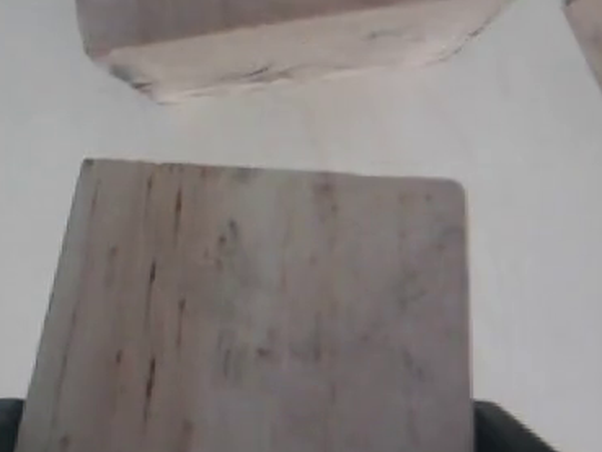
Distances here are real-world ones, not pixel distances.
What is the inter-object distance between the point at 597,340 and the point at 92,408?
0.16 metres

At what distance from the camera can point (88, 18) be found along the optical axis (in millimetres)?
142

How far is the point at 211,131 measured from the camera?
221mm

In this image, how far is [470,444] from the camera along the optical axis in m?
0.10

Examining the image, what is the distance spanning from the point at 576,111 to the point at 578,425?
8.3 cm

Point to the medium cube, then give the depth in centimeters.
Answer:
[247,382], 9.6 centimeters

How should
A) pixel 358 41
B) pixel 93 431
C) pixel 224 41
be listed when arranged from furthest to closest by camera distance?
pixel 358 41, pixel 224 41, pixel 93 431

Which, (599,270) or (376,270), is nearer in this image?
(376,270)

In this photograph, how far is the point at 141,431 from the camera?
3.67 inches

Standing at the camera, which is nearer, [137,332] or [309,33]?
[137,332]

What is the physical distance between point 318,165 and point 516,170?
0.05 m

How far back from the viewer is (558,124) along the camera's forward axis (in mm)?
219

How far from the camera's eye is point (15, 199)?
0.22m

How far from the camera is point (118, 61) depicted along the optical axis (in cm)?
15.0

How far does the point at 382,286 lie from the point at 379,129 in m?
0.12

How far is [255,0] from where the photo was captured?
0.465ft

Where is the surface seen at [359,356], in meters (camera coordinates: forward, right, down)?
(0.098, 0.007, 0.016)

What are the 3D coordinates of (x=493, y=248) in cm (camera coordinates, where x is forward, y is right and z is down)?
(22.1, 5.1, 0.6)
